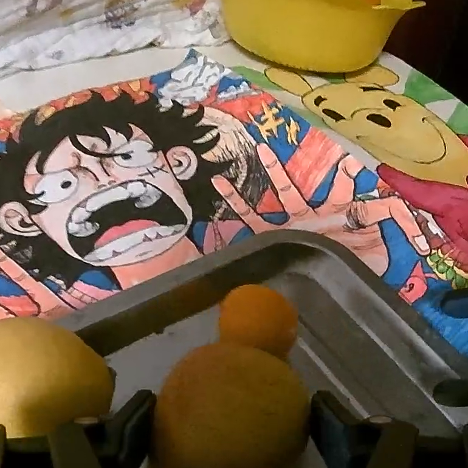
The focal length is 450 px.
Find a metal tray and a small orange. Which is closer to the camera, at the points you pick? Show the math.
Metal tray: pixel (376, 332), depth ≈ 21.8 cm
Small orange: pixel (259, 321), depth ≈ 18.6 cm
Depths: 18.6 < 21.8
Closer to the camera: small orange
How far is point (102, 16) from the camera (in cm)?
37.2
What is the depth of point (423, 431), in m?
0.19
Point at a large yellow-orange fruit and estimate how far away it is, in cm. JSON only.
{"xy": [233, 429], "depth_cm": 12.7}
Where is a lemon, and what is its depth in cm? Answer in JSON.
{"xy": [27, 377], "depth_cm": 13.3}
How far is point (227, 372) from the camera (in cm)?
14.0
